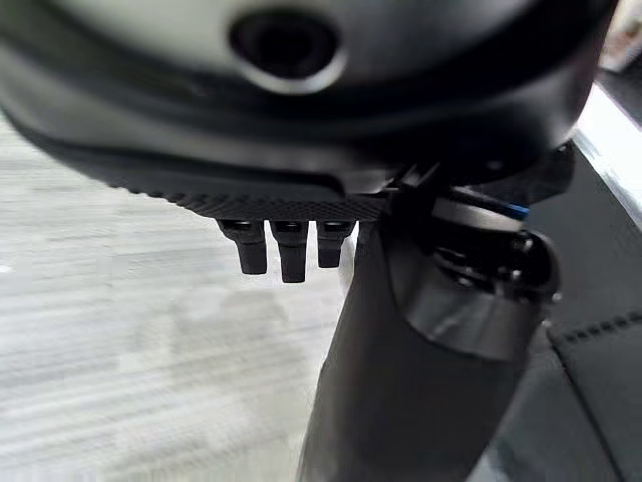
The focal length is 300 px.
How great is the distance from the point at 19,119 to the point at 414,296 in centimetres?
7.8

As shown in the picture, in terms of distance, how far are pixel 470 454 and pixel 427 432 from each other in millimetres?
12

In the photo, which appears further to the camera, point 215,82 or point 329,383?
point 329,383

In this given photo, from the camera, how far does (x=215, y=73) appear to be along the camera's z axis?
1.84 inches

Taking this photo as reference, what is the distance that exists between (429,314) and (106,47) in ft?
0.224

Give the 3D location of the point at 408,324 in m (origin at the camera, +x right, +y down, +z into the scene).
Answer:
(0.015, 0.015, 0.063)

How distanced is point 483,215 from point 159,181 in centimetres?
6.9

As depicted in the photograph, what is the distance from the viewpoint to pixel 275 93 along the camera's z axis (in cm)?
4.9

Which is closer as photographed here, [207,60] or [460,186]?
[207,60]

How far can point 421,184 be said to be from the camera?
0.216 ft

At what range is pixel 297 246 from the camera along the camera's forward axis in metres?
0.151

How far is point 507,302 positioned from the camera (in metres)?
0.057

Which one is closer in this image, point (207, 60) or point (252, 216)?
point (207, 60)

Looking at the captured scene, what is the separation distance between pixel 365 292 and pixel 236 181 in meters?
0.040

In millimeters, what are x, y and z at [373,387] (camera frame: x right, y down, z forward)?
(9, 33, 75)

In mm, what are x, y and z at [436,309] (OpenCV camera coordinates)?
(20, 11, 60)

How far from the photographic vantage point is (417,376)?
6.7cm

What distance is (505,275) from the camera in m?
0.061

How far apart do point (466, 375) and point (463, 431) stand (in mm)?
17

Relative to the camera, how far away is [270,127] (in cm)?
5.3

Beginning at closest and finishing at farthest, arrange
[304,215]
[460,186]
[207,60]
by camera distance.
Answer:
[207,60] < [460,186] < [304,215]

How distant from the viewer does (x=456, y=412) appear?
6.8 cm

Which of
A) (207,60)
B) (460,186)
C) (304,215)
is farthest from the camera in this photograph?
(304,215)
